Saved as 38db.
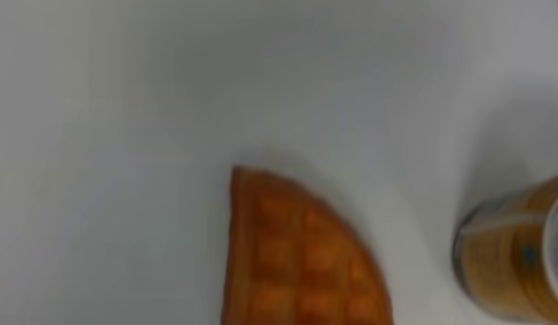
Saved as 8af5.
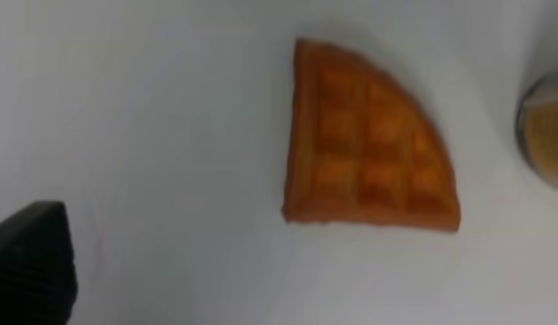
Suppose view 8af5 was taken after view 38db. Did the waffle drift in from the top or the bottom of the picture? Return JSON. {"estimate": "the bottom"}
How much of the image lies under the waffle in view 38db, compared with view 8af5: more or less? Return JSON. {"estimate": "less"}
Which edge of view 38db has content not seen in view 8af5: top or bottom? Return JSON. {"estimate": "top"}
